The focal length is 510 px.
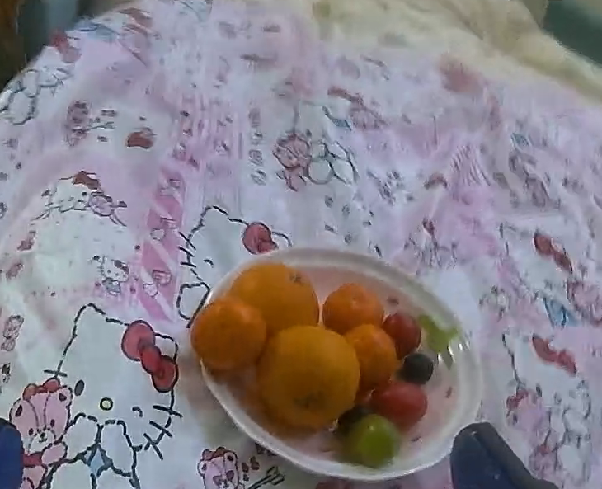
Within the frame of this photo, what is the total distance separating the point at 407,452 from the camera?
0.949 feet

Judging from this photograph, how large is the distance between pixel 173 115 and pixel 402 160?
0.868 ft

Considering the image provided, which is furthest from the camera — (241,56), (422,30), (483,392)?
(422,30)

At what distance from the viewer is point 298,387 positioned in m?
0.274

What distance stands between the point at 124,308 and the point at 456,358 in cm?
23.5

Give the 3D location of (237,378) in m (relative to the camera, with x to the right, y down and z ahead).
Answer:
(-0.038, 0.081, 0.301)

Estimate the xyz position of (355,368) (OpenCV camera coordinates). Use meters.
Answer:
(0.033, 0.072, 0.291)

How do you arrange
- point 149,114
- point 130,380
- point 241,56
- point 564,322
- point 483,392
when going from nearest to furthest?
point 130,380, point 483,392, point 564,322, point 149,114, point 241,56

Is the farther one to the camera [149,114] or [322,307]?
[149,114]

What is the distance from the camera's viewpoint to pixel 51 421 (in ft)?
0.769

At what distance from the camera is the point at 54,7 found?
0.443 m

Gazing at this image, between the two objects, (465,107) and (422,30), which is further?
(422,30)

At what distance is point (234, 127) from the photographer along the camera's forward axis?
1.757 feet

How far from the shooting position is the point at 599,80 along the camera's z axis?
1.042 m

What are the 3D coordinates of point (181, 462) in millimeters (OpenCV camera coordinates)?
(-63, 118, 253)

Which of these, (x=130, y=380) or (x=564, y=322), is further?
(x=564, y=322)

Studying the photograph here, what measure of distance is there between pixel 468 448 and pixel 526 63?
4.369ft

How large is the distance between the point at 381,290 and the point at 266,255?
0.317 feet

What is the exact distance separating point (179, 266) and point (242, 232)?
0.076 metres

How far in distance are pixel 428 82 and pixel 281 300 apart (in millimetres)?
605

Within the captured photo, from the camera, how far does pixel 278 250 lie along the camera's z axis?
390mm

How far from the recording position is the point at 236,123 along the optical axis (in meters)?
0.543

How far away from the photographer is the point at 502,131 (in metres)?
0.636
